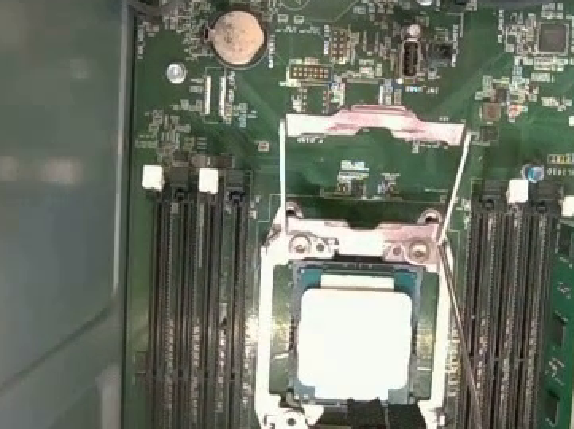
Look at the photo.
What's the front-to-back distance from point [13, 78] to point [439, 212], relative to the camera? The depth of point [439, 212] exceeds that of point [13, 78] by 85 mm.
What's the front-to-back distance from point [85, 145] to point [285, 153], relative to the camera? The depth of point [285, 153] exceeds that of point [85, 145] by 35 mm.
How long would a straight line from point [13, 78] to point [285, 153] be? As the crow flies, point [13, 78] to point [285, 153] is 111 mm.
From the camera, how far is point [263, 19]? Measured from the camera, point [263, 19] is 246 mm away.
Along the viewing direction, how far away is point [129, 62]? The z-distance from the camera to point [129, 62] is 247 mm.
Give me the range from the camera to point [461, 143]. From the lens, point [461, 143] is about 242 mm away.
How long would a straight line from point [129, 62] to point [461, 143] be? The segment joining point [129, 62] and point [461, 143] has a length of 133 mm.
